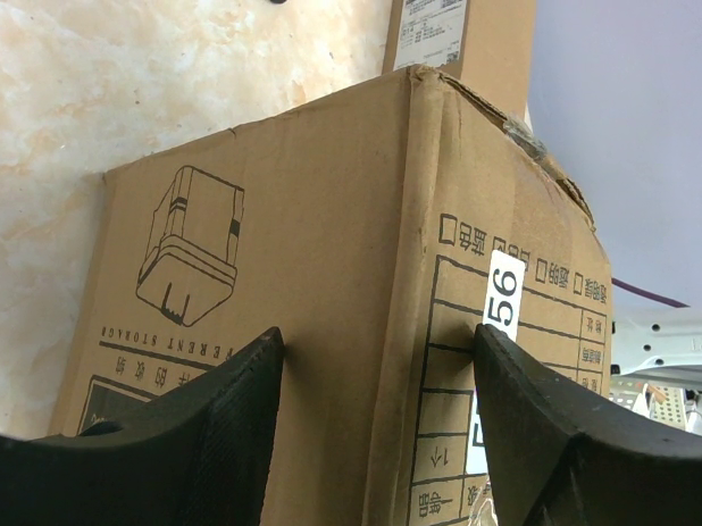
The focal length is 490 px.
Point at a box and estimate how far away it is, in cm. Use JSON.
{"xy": [314, 224], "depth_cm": 15.1}
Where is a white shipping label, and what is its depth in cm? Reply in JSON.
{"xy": [431, 40], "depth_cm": 44.2}
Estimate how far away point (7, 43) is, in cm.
25.7
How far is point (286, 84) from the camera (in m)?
0.394
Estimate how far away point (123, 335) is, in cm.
21.8
